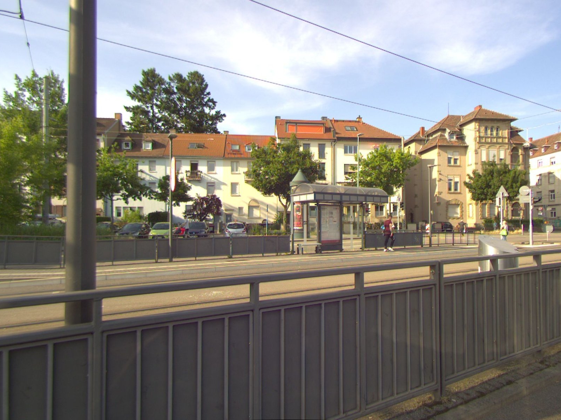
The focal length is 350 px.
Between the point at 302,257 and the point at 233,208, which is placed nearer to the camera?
the point at 302,257

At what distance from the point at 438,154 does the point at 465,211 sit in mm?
9045

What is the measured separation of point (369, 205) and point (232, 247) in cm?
3658

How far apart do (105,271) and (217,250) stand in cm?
495

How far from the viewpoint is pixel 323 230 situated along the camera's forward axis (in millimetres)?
16468

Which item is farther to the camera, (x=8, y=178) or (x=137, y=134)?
(x=137, y=134)

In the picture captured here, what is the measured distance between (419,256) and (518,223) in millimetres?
31608

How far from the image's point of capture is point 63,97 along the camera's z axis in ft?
4.46

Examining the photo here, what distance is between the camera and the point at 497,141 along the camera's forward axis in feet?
162

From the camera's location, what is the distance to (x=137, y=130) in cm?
5822

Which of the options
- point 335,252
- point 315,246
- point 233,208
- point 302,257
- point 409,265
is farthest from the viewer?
point 233,208

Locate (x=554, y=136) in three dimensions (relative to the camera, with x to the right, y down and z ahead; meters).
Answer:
(55.87, -14.40, 68.70)

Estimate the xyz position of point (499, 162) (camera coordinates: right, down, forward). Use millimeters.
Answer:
(26529, -5549, 41023)

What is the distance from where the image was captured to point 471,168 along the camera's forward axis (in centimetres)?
4321

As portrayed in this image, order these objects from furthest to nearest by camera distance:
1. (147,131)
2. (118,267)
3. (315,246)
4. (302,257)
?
(147,131) > (315,246) > (302,257) > (118,267)

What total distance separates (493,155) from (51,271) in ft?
182

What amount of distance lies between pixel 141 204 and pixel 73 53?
49.6 m

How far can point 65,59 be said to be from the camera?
1.35 meters

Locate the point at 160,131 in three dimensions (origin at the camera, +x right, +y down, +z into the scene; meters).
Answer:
(-17.89, -11.25, 52.09)

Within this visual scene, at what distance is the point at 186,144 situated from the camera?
162 ft

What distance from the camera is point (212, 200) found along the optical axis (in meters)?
44.4

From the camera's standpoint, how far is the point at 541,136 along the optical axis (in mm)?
73559

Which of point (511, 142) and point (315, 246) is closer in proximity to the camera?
point (315, 246)
